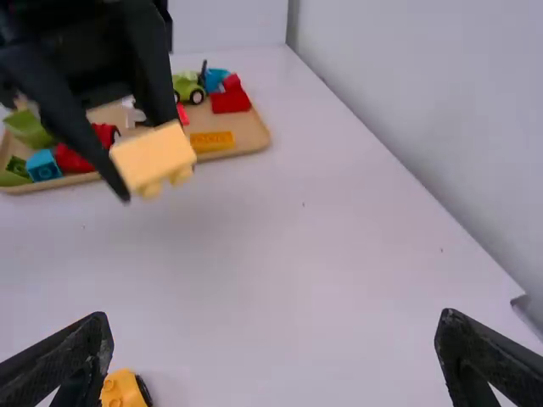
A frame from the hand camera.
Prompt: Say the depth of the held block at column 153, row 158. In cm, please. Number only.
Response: 15.1

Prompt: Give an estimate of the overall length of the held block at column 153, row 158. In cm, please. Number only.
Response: 3.4

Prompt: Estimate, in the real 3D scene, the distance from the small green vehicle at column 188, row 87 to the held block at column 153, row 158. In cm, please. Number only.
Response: 46.3

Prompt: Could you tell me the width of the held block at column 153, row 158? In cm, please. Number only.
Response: 2.4

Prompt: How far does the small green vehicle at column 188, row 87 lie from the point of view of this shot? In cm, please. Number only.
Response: 56.7

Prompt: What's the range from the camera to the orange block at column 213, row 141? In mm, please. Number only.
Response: 476

